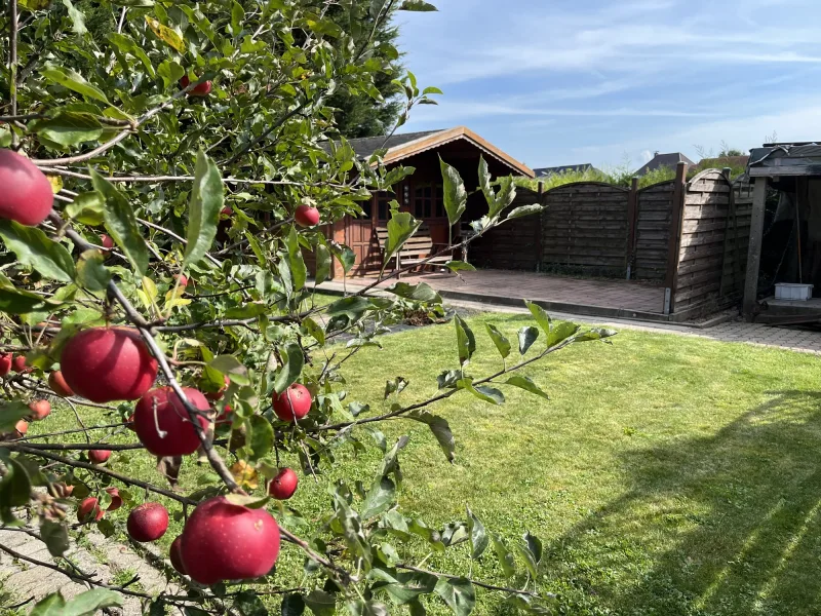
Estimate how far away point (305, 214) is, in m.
2.15
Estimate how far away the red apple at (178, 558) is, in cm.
116.9
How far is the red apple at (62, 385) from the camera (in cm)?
137.7
